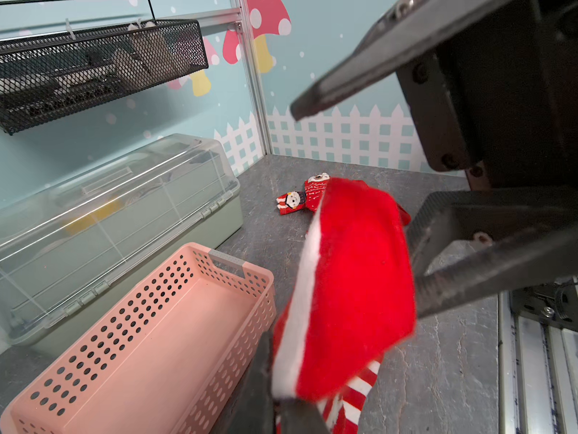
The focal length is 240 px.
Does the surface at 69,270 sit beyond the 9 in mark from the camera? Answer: Yes
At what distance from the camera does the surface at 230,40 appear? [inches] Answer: ~30.7 in
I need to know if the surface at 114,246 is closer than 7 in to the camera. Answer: No
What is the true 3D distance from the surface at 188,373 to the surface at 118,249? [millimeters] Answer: ~211 mm
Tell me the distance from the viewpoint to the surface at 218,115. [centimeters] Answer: ~79.1 cm
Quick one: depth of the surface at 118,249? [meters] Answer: ~0.380 m
